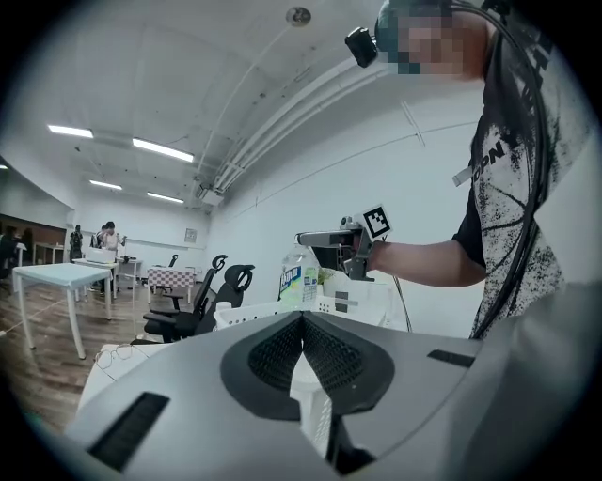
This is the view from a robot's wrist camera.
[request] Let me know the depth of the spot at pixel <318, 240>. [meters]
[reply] 0.27
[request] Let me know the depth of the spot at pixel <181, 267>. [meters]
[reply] 4.63
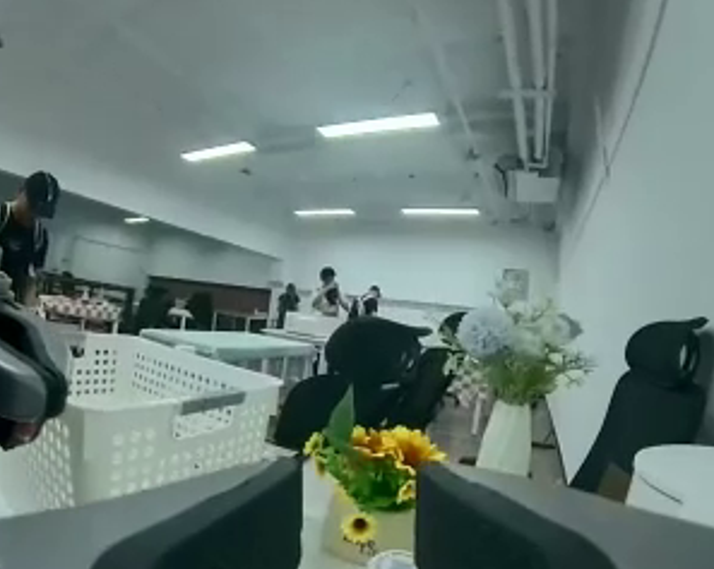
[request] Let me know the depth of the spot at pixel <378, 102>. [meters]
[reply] 4.13
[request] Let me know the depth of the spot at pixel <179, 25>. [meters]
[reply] 3.05
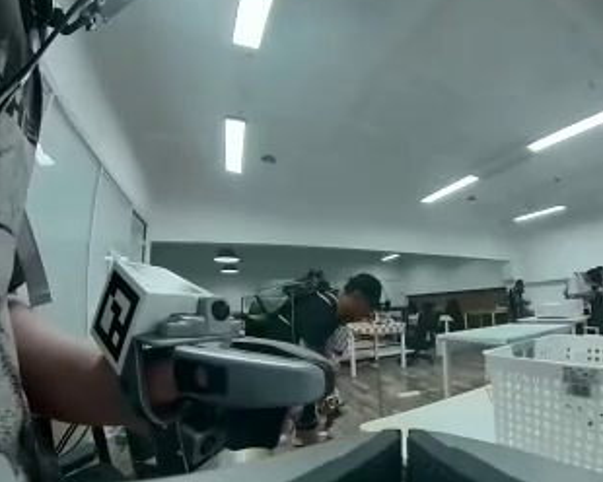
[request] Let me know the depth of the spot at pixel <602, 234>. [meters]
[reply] 3.87
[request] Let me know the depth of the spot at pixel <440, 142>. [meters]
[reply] 4.34
